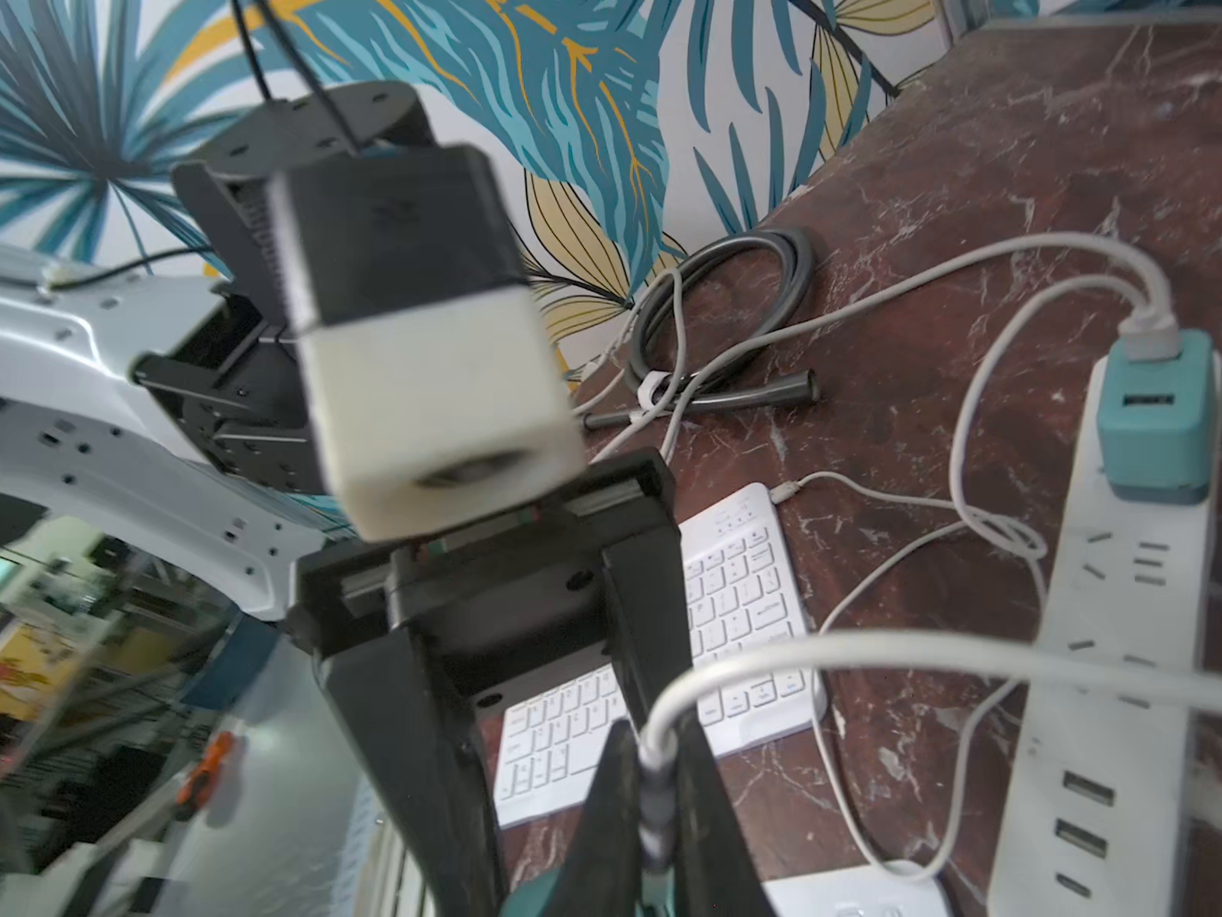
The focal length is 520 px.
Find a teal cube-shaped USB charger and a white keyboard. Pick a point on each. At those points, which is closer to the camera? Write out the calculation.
Teal cube-shaped USB charger: at (1155, 412), depth ≈ 16.9 cm
White keyboard: at (743, 597), depth ≈ 31.4 cm
Depths: 16.9 < 31.4
Closer to the camera: teal cube-shaped USB charger
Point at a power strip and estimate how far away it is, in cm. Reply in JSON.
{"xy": [1089, 851], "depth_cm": 15.9}
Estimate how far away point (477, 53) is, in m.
0.51
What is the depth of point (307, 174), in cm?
7.0
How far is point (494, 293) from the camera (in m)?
0.07
